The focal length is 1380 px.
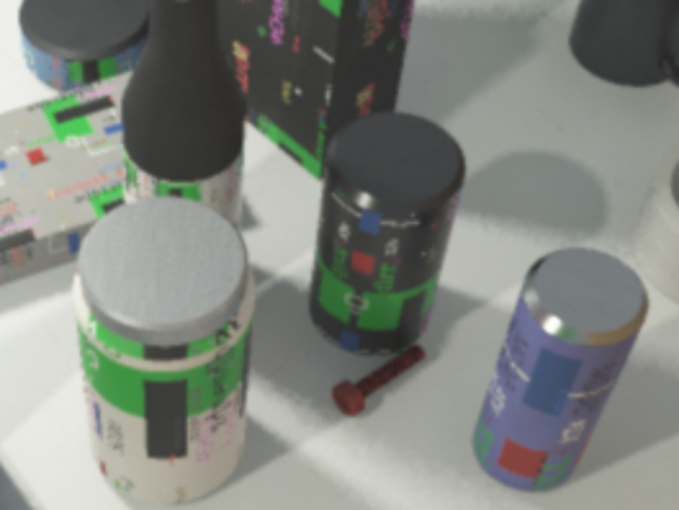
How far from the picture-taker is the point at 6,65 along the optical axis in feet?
2.84

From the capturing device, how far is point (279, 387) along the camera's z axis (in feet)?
2.40

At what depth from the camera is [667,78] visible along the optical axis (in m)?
0.88

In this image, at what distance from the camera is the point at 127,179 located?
68.5cm
